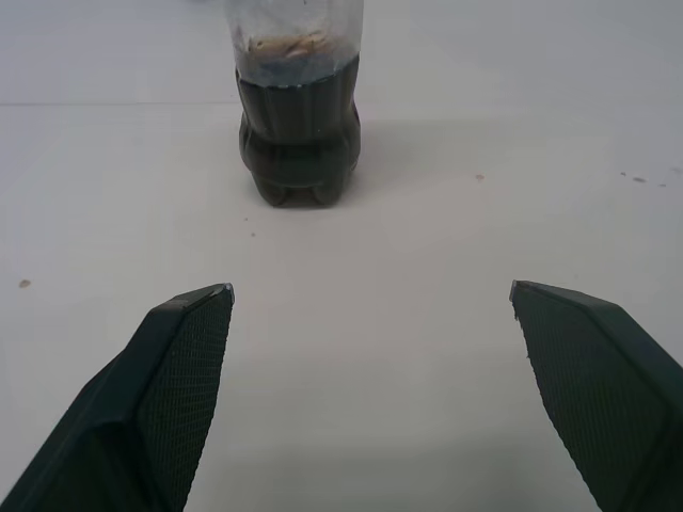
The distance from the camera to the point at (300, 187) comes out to 196 mm.
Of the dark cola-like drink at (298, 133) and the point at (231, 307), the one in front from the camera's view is the point at (231, 307).
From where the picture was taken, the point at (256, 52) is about 157 mm away.
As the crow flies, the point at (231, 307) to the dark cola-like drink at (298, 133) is 102 mm.
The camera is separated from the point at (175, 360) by 69 mm.
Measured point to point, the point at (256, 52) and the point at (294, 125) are 31 mm apart.
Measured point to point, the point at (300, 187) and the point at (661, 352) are 156 mm apart.
